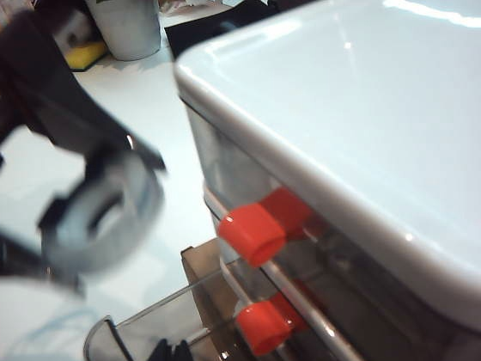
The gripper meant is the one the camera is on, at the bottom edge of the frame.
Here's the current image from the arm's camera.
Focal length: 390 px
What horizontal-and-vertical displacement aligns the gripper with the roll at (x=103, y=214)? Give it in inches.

1.2 inches to the left and 0.2 inches up.

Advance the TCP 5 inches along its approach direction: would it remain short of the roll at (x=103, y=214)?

No.

